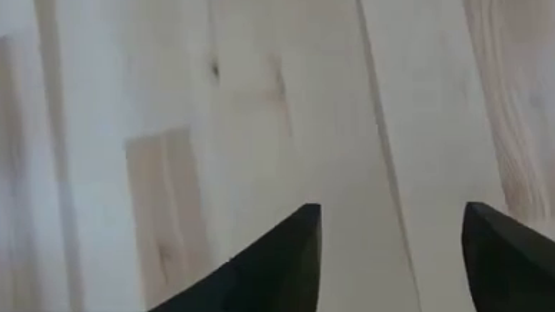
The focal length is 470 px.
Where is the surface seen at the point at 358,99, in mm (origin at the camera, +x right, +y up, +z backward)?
(37, 25, -205)

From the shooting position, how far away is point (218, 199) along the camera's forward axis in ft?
0.747

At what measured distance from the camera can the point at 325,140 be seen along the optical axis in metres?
0.210

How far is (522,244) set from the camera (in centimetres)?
7.5

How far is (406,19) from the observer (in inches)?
7.81

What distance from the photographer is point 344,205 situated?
0.206 m

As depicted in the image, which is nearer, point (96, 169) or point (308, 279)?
point (308, 279)

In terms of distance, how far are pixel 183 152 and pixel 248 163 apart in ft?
0.112

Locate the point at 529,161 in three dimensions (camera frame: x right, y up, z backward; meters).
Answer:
(0.104, -0.002, -0.178)

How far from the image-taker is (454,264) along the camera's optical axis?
0.617 ft

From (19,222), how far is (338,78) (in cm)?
18.7

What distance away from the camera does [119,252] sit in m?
0.246

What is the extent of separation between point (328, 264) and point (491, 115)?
0.316 feet

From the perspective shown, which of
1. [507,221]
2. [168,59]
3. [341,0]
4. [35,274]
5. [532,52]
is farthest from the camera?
[35,274]

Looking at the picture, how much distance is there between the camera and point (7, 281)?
26.9 cm

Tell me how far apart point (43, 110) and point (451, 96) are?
0.211 meters

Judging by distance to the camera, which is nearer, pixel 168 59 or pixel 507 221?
pixel 507 221

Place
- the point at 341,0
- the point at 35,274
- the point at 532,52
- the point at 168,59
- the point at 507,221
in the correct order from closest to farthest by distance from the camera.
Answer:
the point at 507,221 < the point at 532,52 < the point at 341,0 < the point at 168,59 < the point at 35,274

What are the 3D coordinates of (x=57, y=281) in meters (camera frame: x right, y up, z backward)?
(-0.111, -0.064, -0.258)

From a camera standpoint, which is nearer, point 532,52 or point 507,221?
point 507,221

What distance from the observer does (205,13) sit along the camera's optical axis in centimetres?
23.4

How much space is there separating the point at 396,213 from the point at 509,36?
90 millimetres
